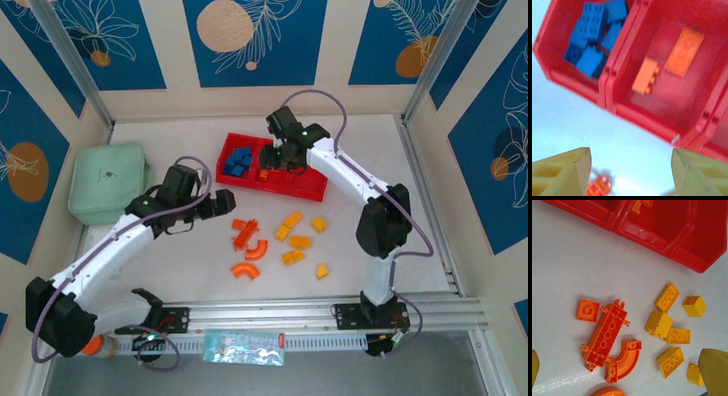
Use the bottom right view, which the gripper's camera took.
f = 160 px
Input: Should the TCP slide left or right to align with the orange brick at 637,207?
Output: Right
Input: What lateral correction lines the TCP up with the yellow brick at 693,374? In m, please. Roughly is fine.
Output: Right by 0.17m
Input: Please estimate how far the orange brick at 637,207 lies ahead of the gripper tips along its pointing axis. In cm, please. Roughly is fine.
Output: 25cm
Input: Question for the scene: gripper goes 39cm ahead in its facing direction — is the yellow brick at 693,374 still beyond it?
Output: No
